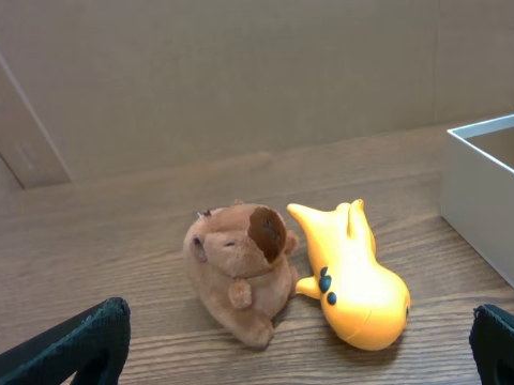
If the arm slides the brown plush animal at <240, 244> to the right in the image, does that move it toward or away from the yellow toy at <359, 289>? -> toward
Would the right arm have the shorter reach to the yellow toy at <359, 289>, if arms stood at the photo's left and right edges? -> yes
